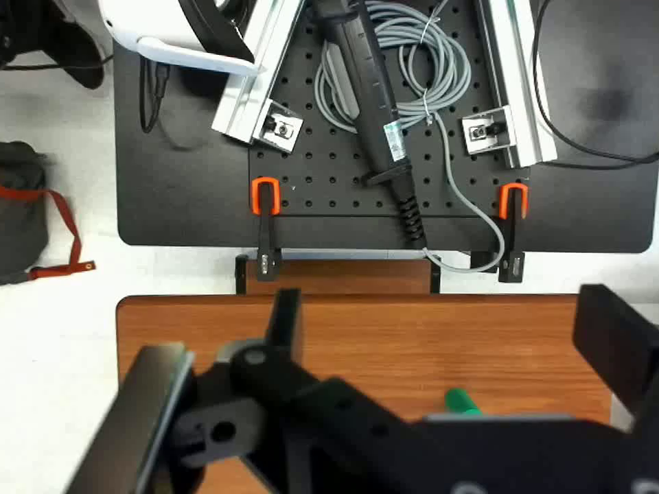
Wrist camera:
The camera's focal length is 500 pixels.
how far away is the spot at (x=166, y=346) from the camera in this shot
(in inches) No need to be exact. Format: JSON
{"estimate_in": 5}
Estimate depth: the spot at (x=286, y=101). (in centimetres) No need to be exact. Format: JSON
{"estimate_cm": 55}
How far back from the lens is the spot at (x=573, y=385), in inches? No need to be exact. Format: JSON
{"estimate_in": 24}
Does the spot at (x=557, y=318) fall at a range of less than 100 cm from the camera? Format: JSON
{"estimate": true}
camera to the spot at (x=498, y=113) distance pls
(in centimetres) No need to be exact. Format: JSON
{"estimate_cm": 55}
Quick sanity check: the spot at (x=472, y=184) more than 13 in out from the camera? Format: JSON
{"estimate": true}
